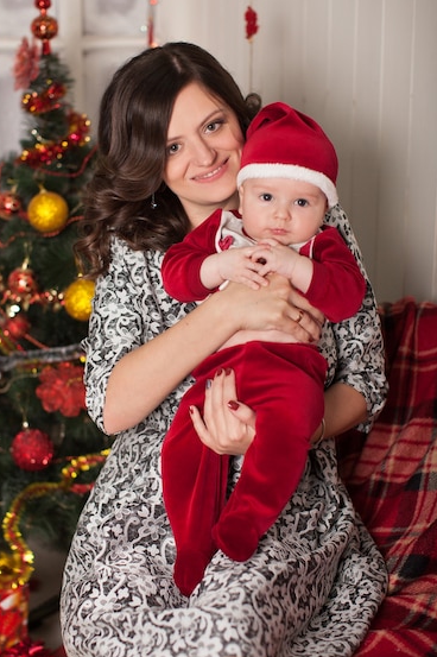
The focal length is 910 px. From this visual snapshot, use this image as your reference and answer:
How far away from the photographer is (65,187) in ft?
8.81

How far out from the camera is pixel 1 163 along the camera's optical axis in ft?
9.38

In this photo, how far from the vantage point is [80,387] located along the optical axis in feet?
8.68

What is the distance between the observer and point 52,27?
272 cm

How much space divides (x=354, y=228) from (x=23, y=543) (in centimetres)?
135

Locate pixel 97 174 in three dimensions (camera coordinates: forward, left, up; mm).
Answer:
(2104, 280, 359)

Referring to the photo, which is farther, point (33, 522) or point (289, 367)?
point (33, 522)

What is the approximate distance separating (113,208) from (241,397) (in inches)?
26.7

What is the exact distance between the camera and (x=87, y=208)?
82.4 inches

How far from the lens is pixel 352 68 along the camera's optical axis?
2519mm

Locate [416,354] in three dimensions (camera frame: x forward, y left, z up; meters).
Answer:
(2.10, -0.46, -0.06)

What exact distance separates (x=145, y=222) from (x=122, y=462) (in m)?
0.55

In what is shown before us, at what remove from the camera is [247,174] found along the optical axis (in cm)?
169

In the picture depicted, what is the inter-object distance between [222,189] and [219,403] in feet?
1.82

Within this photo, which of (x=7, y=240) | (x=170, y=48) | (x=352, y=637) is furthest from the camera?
(x=7, y=240)

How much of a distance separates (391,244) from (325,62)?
0.57 metres

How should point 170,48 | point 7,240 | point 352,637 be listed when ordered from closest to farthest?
1. point 352,637
2. point 170,48
3. point 7,240

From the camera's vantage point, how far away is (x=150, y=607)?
5.02ft

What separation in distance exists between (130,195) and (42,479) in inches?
43.9

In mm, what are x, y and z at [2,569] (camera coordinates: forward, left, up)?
(2656, 634, -709)

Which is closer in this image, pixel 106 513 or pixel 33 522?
pixel 106 513

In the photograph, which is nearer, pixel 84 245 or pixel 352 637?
pixel 352 637

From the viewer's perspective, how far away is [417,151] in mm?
2369
